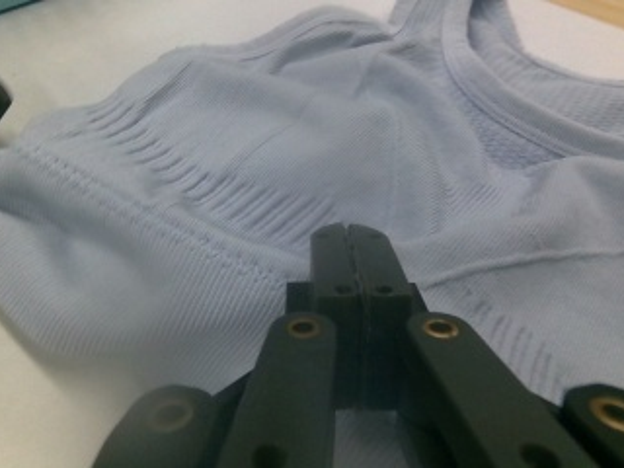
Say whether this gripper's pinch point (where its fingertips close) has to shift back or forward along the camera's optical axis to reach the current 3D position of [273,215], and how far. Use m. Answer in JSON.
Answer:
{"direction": "forward", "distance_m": 0.043}

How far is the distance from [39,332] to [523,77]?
23.9 centimetres

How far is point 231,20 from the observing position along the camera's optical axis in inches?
10.53

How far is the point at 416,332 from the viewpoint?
70 millimetres

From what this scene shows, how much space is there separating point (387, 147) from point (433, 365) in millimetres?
129

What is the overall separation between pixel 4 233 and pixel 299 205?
94 mm

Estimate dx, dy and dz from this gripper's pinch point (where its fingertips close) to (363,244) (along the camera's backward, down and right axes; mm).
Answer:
(13, -4, 4)

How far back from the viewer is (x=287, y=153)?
168 mm

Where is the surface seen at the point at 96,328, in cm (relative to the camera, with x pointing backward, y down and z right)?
(-10.5, 2.4, -5.4)

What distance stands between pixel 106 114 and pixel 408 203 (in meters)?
0.127

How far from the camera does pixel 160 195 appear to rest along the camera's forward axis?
13.7 cm

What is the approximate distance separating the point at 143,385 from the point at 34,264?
0.151 ft

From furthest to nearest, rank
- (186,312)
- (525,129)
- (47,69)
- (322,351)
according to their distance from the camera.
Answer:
(47,69)
(525,129)
(186,312)
(322,351)

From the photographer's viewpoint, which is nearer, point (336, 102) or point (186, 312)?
point (186, 312)

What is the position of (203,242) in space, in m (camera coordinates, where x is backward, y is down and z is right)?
(-0.116, 0.002, -0.030)

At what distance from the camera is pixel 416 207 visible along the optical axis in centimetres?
16.7

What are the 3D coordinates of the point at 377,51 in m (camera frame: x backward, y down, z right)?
(-0.209, -0.090, 0.032)

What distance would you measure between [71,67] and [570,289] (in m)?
0.268

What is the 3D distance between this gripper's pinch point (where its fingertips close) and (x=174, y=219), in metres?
0.049

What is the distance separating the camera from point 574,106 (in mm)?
206

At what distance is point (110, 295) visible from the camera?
11.2 centimetres

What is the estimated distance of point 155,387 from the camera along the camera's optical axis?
0.373 ft

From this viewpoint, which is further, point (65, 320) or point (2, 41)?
point (2, 41)

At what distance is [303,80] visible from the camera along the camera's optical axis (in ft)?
0.665

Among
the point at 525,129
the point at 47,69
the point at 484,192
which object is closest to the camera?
the point at 484,192

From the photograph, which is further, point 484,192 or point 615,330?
point 484,192

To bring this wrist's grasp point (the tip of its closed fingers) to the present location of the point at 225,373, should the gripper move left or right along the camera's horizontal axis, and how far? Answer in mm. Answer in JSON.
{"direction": "left", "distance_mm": 29}
